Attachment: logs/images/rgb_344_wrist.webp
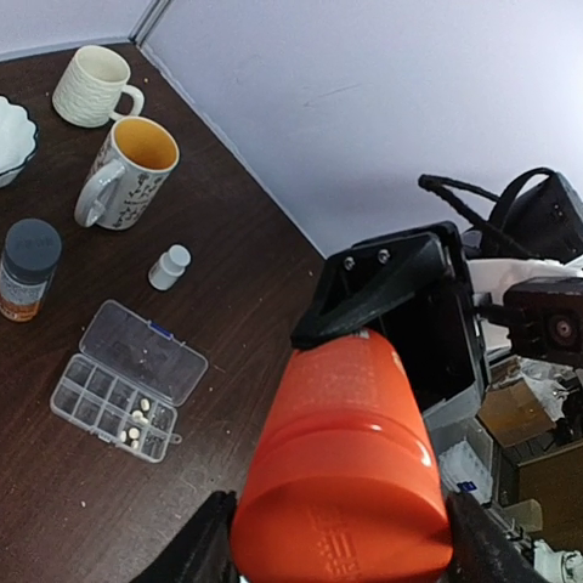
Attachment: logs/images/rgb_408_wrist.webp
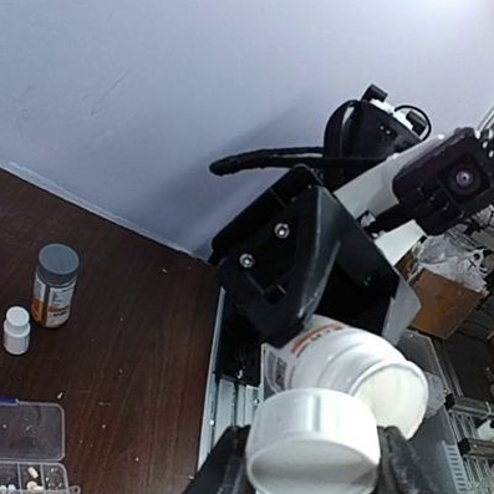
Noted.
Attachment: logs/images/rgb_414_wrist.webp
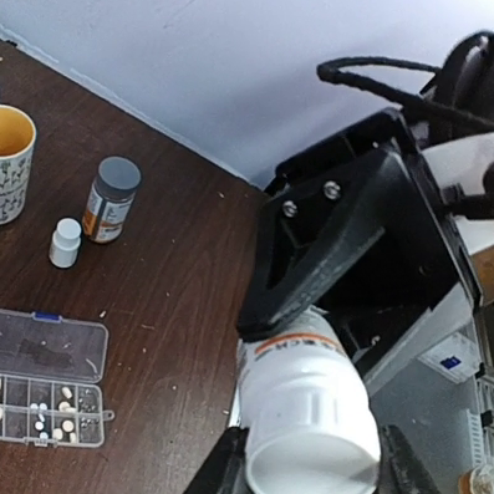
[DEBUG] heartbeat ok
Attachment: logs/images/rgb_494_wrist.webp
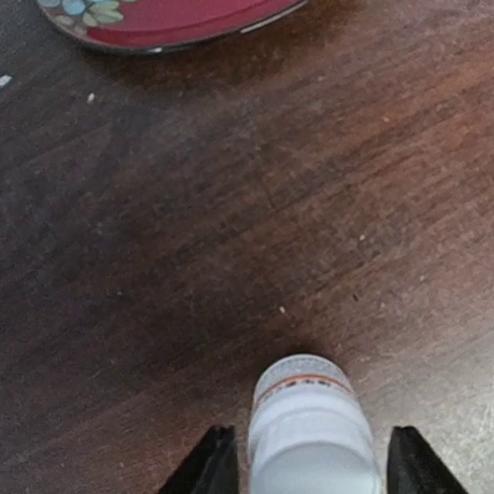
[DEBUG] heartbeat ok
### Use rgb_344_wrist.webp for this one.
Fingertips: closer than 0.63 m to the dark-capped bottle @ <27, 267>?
yes

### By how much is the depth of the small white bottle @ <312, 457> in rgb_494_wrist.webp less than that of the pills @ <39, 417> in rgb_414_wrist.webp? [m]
0.242 m

